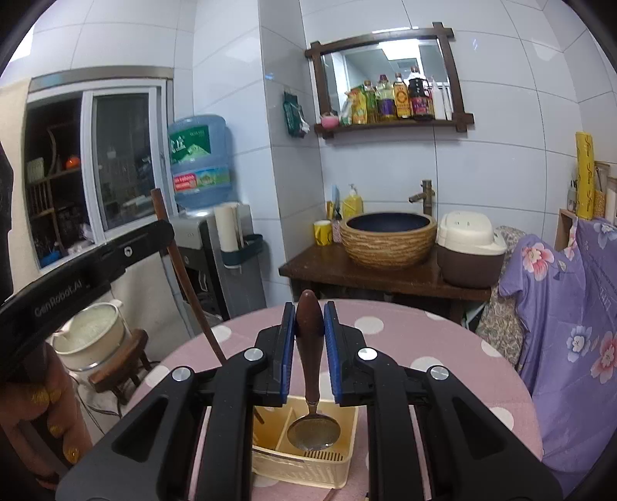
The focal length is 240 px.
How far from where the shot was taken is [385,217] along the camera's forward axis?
3.323ft

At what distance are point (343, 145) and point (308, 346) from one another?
116.2 cm

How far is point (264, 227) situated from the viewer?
3.308 feet

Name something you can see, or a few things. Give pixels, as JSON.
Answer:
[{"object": "spoon", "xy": [312, 428]}]

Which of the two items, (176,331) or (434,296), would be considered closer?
(434,296)

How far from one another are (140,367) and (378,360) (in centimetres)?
77.8

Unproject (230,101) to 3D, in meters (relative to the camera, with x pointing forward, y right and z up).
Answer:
(0.866, -0.352, 0.656)

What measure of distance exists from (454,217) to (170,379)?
0.827 meters

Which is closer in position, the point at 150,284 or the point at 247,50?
the point at 247,50

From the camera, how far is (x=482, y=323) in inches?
23.34

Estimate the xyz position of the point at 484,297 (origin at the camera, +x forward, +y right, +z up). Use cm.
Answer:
(57.3, 53.8, -15.0)

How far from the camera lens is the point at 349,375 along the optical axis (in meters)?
0.070

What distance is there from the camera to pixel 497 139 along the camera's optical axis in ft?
2.365

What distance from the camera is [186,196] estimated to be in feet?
2.762

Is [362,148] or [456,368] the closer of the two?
[456,368]

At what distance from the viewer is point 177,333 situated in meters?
1.035

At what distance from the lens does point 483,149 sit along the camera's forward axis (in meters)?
0.778

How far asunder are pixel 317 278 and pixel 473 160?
867mm
